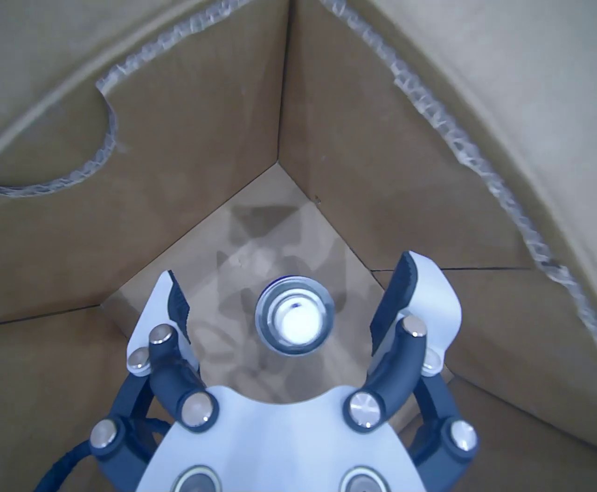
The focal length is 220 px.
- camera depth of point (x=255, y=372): 207 mm
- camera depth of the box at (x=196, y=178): 154 mm
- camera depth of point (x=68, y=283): 147 mm
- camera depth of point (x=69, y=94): 66 mm
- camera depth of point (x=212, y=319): 207 mm
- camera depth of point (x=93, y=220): 118 mm
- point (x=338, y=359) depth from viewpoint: 213 mm
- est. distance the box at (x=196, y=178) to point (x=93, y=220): 64 mm
